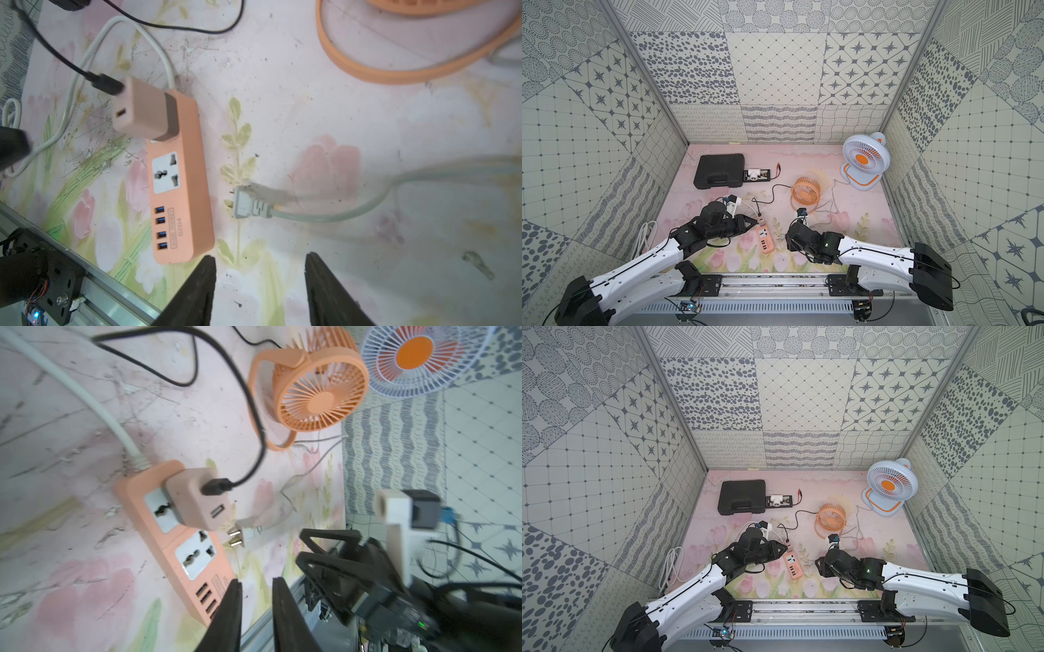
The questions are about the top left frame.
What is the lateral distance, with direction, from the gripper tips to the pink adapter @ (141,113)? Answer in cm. Best guess: 9.6 centimetres left.
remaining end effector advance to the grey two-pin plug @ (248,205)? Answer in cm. Looks like 6.1 centimetres.
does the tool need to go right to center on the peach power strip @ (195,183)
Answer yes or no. no
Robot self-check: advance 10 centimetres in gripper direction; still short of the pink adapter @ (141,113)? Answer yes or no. no
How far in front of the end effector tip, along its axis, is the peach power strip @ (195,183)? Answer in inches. 3.5 inches more.
